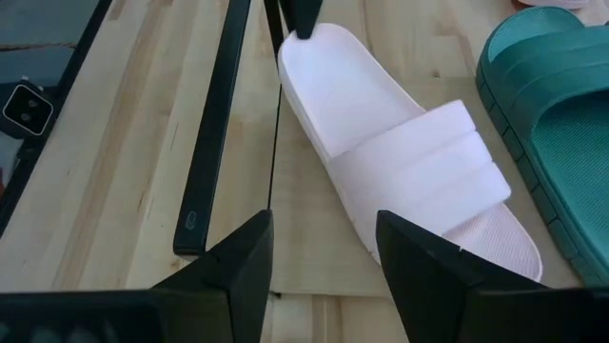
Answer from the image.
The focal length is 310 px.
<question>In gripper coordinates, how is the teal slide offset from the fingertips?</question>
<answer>Right 6 inches, then up 2 inches, then forward 5 inches.</answer>
